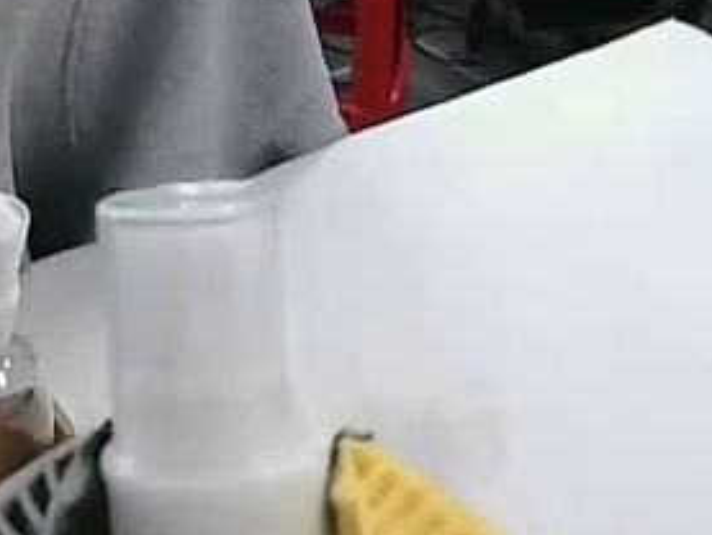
| pixel <227, 153> depth value | 570 mm |
| pixel <296, 469> depth value | 115 mm |
| pixel <165, 407> depth value | 112 mm |
